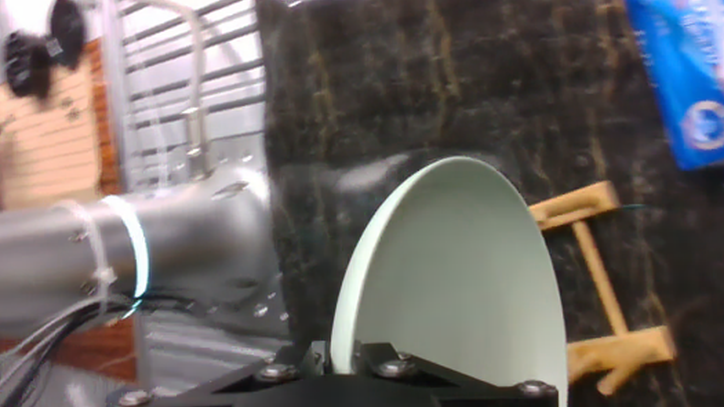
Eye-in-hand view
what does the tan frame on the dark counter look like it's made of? Wood
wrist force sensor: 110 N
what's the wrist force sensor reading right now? 110 N
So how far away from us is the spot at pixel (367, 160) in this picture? Its depth is about 61.3 centimetres.
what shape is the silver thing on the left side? Roughly cylindrical
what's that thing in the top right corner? It's a blue packet, only partly in view.
